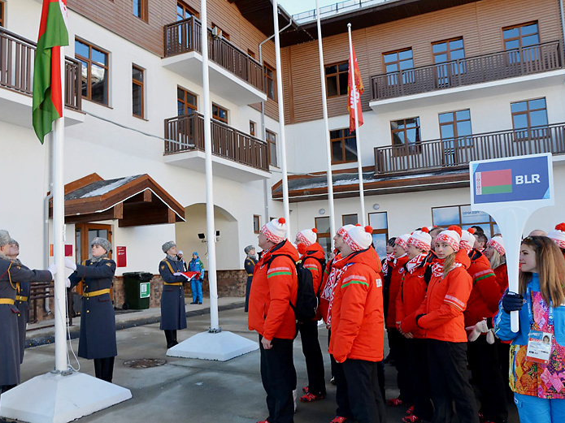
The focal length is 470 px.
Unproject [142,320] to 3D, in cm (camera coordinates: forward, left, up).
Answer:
(1168, 352, -274)

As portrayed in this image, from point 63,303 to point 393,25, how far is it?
2118 cm

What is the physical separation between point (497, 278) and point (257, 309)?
107 inches

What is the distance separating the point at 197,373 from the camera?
6614 millimetres

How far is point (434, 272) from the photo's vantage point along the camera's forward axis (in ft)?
14.2

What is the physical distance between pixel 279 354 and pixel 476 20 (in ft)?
68.9

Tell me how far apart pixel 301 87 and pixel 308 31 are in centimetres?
270

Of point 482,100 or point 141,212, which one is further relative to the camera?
point 482,100

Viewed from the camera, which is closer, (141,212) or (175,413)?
(175,413)

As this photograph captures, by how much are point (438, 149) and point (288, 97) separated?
805cm

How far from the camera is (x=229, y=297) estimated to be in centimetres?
1900

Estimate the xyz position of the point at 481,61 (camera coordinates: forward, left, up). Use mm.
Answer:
(19783, -8375, 6328)

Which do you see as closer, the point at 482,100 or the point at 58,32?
the point at 58,32

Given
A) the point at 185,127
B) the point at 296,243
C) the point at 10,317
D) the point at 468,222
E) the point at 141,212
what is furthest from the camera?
the point at 468,222

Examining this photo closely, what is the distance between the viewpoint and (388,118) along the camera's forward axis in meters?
21.9

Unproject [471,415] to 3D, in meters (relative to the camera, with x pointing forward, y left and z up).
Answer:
(4.02, -1.61, -1.75)

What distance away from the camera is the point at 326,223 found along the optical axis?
73.2ft

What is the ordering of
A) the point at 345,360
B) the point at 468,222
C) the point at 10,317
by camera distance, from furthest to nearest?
the point at 468,222
the point at 10,317
the point at 345,360

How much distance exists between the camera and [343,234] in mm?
4389

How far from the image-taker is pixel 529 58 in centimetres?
1917

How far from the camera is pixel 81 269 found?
558 centimetres

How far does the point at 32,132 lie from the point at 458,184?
15.7 meters

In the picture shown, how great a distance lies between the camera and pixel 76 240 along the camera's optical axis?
1253cm
